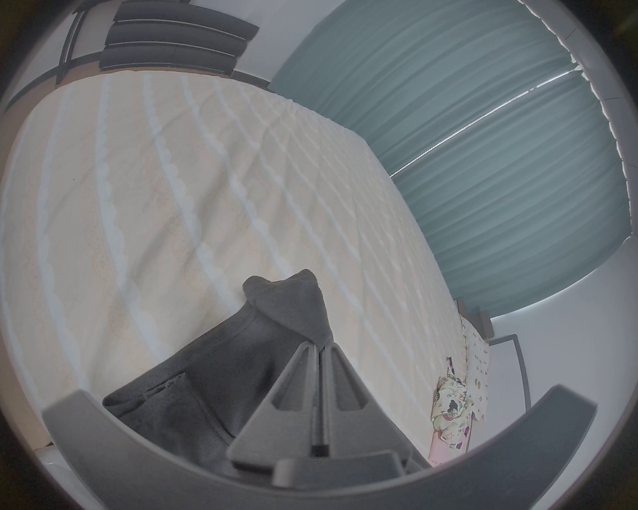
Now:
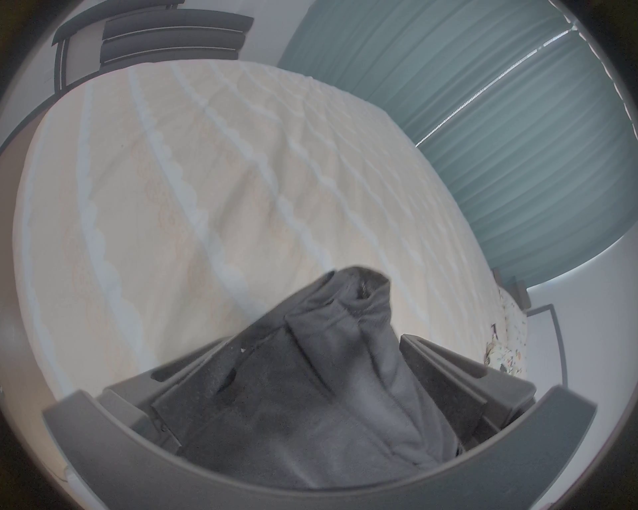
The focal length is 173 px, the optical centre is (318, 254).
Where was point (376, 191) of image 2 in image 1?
[319, 231]
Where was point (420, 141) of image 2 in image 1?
[396, 172]
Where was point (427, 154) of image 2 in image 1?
[401, 185]
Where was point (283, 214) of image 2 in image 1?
[201, 263]
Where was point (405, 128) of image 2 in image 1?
[383, 158]
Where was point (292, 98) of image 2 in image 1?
[256, 124]
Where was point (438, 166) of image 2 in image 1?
[411, 197]
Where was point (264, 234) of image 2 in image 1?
[177, 284]
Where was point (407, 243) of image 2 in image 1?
[345, 287]
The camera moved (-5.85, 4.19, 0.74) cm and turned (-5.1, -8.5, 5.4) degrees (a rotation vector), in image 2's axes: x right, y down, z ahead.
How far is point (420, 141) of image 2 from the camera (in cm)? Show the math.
In image 1: (396, 172)
Lens distortion: too large to triangulate
Estimated depth ≈ 108.2 cm
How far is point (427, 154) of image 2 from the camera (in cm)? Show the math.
In image 1: (401, 185)
Lens distortion: too large to triangulate
Estimated depth ≈ 110.2 cm
